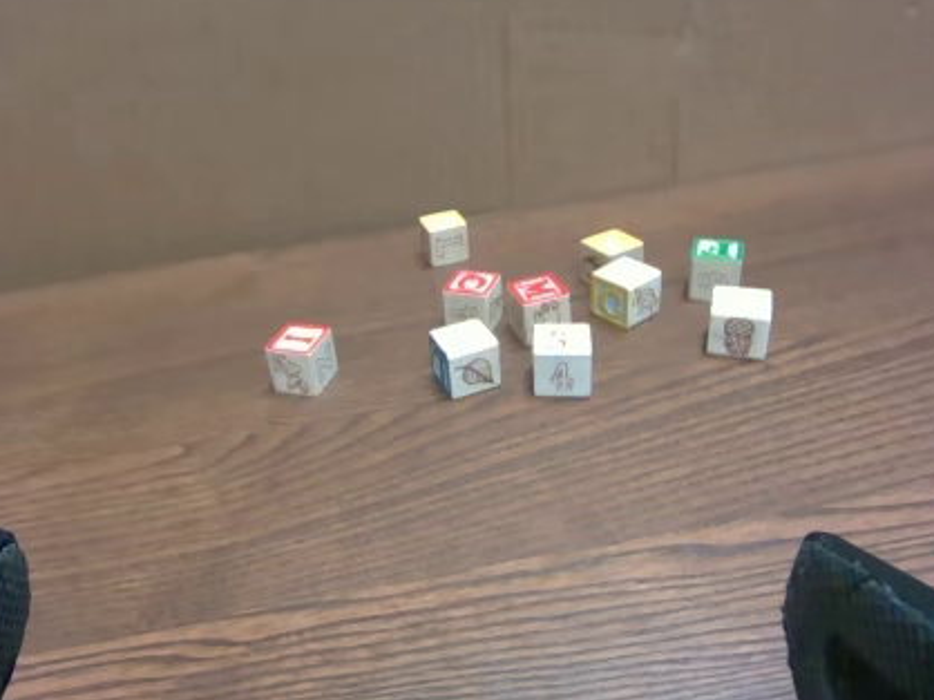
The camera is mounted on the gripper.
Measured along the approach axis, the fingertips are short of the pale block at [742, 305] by 11.4in.
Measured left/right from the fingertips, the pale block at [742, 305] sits 7.5in to the right.
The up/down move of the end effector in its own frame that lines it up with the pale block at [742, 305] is 3.8in down.
